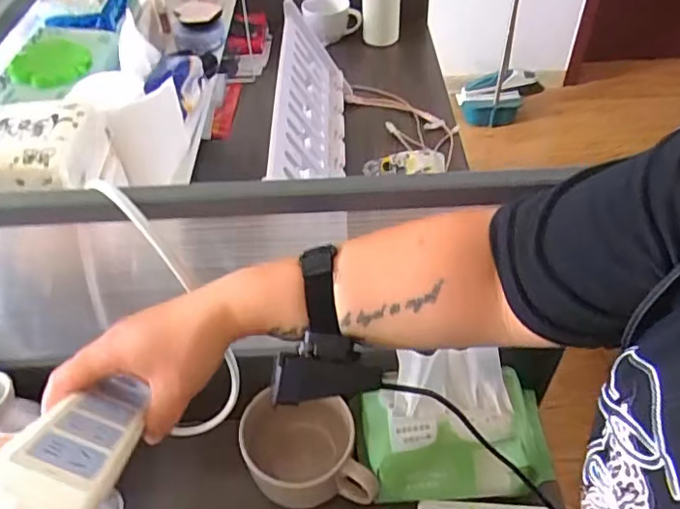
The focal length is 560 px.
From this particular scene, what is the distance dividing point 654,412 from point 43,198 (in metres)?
0.410

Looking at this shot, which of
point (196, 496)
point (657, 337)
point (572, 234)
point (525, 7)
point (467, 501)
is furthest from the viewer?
point (525, 7)

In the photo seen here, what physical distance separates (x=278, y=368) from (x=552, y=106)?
2514 millimetres

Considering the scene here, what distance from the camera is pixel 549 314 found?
0.340m

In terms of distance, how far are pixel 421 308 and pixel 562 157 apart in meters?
2.476

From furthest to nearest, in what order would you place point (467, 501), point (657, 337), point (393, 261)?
1. point (467, 501)
2. point (393, 261)
3. point (657, 337)

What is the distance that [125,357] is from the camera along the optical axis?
376mm

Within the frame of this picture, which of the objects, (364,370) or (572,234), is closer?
(572,234)

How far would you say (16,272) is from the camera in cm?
51.9

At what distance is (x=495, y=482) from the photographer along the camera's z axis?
1.878ft

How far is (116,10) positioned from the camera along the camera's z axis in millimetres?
762

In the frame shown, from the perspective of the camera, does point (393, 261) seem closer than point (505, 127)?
Yes

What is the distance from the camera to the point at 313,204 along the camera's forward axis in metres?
0.416

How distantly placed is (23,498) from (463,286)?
26.6 cm

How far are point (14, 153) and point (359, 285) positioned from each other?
32.0 centimetres

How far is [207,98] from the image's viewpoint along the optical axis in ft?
2.302

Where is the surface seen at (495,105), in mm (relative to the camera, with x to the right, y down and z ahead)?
(673, -644, 2413)

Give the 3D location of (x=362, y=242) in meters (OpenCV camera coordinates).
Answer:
(0.016, -0.008, 0.394)

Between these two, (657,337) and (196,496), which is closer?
(657,337)

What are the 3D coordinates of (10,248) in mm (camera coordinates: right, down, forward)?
(-293, -5, 501)

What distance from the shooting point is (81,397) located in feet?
1.234

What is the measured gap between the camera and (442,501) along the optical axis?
0.574m

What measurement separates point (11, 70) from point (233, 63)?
668 mm
